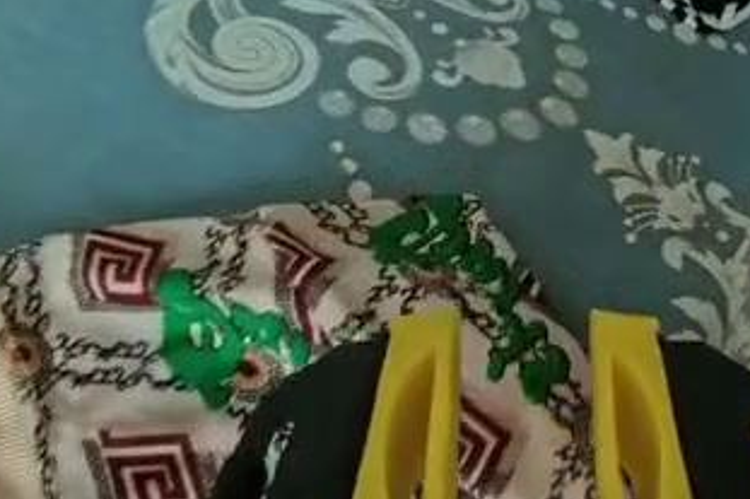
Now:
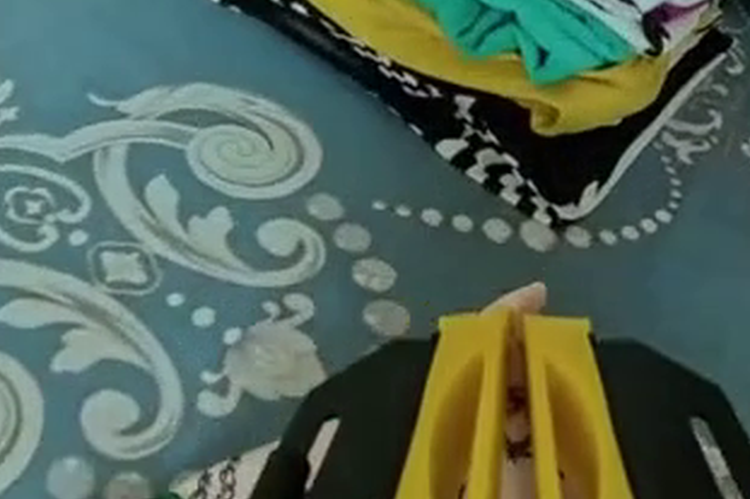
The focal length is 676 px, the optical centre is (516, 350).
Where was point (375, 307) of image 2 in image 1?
[563, 48]
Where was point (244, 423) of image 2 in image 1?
[466, 94]
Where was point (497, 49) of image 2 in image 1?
out of view
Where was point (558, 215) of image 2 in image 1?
[703, 22]
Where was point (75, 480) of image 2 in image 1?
[341, 104]
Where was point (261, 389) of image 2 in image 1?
[479, 77]
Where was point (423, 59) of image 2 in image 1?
out of view
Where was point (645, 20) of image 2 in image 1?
out of view
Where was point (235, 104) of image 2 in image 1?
out of view
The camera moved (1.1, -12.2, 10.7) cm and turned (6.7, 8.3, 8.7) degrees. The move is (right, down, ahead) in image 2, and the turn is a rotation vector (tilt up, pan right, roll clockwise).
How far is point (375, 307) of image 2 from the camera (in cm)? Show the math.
Same point in image 1: (563, 48)
Lens distortion: too large to triangulate
Depth by eye ≈ 32.1 cm
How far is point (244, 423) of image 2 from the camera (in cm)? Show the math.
Same point in image 1: (466, 94)
Lens distortion: too large to triangulate
Depth by eye ≈ 26.6 cm
